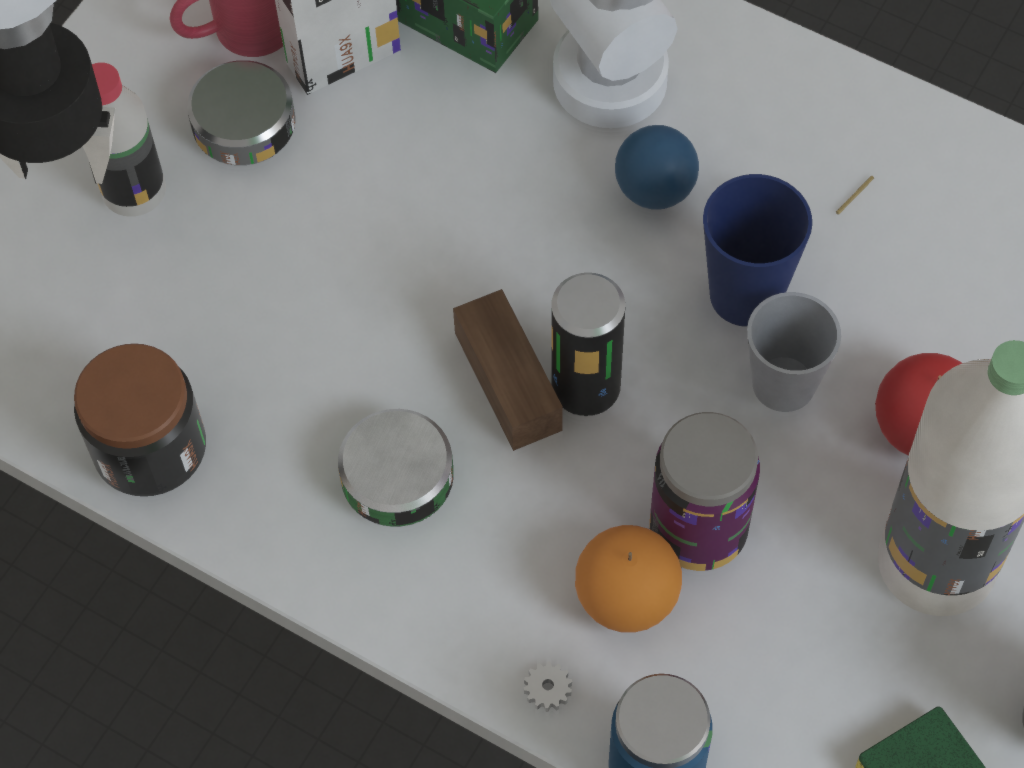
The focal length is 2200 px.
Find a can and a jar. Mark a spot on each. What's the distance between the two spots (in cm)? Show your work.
Can: at (587, 343), depth ~ 157.0 cm
Jar: at (660, 725), depth ~ 145.2 cm
Offset in the image plane ~ 25.8 cm
Depth offset = 157.0 - 145.2 = 11.8 cm
Straight-line distance = sqrt(offset in the image plane**2 + depth offset**2) = sqrt(25.8**2 + 11.8**2) = 28.4 cm
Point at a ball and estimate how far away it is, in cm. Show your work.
Pixel: (656, 167)
Edge pixels: (657, 125), (657, 209)
Size in pixels = 209 - 125 = 84 px
True size ~ 6.6 cm
Depth = focal length * true size / size in pixels = 2200 * 6.6 / 84 = 172.9 cm
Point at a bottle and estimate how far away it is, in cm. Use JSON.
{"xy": [131, 150], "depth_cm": 169.1}
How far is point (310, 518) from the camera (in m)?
1.64
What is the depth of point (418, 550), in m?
1.63
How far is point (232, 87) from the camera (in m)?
1.78
